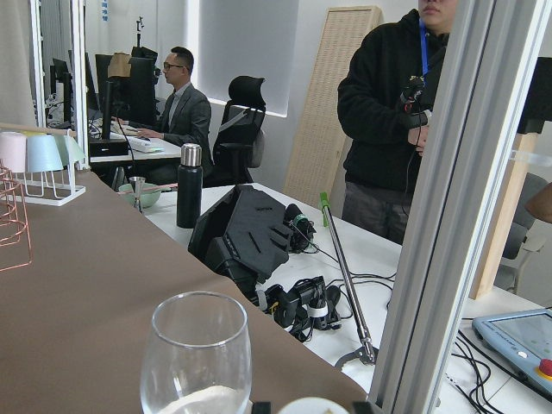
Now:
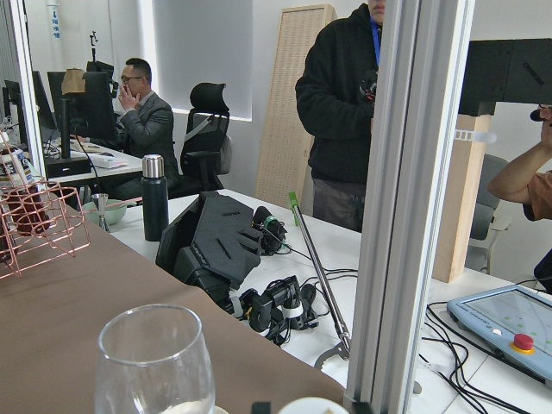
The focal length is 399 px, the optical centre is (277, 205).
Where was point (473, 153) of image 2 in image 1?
[516, 172]
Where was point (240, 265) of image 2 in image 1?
[269, 260]
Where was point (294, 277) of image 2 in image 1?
[321, 277]
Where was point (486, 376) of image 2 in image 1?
[506, 398]
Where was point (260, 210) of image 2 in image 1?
[290, 207]
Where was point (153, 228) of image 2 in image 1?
[185, 215]
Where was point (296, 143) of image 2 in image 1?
[329, 143]
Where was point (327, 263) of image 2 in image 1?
[353, 267]
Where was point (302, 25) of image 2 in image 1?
[347, 25]
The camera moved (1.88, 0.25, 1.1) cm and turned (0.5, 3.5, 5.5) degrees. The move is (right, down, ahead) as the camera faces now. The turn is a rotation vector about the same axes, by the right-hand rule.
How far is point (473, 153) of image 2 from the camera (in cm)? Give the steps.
In image 1: (516, 172)
Lens distortion: small
Without the rotation = (516, 172) rotated by (-0.5, -3.5, -5.5) degrees = (480, 156)
Parallax in x = 480 - 473 = 7 px, too small to triangulate
Depth by eye ≈ 88.6 cm
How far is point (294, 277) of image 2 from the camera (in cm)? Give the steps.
In image 1: (321, 277)
Lens distortion: small
Without the rotation = (321, 277) rotated by (-0.5, -3.5, -5.5) degrees = (303, 277)
Parallax in x = 303 - 294 = 9 px, too small to triangulate
Depth by eye ≈ 73.8 cm
